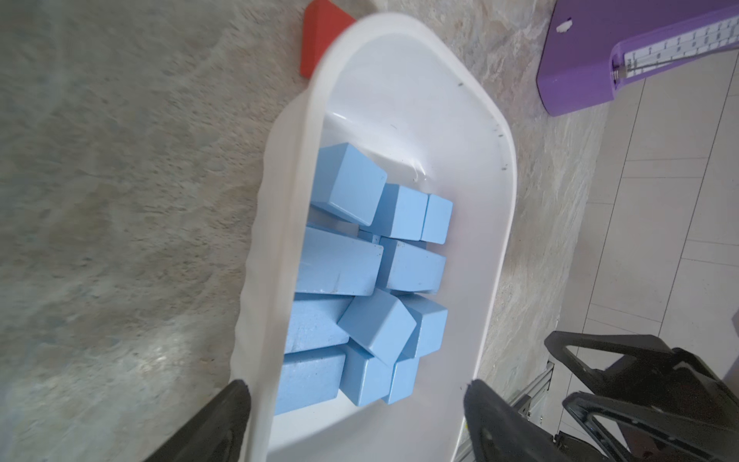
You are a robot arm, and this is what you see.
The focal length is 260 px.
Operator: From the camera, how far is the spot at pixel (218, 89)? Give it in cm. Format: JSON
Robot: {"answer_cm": 10.9}
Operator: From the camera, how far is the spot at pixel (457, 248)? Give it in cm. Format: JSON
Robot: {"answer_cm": 18.9}
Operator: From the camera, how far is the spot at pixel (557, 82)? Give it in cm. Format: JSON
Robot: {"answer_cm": 30.2}
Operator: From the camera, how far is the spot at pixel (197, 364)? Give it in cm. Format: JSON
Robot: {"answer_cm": 12.2}
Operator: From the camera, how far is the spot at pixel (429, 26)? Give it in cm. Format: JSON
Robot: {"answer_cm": 18.1}
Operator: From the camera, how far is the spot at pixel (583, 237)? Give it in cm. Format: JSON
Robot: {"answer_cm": 64.1}
